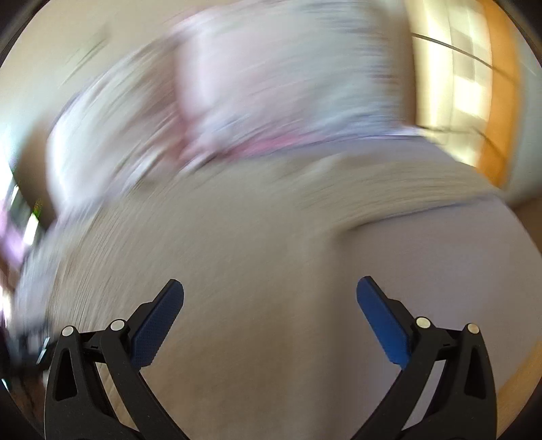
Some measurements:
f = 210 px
The estimated depth of the spot at pixel (x=319, y=282) from the camera is 15.7 centimetres.
The estimated depth of the spot at pixel (x=350, y=318) from the camera is 12.9 centimetres.
The estimated depth of the spot at pixel (x=318, y=304) from the camera is 14.3 centimetres.
The estimated depth of the spot at pixel (x=320, y=289) from the camera is 15.3 centimetres.
The estimated depth of the spot at pixel (x=376, y=237) from the camera is 17.7 centimetres.
The estimated depth of the spot at pixel (x=288, y=357) from the camera is 11.8 centimetres.
The camera sees the spot at pixel (x=322, y=108) at a depth of 32.4 centimetres.
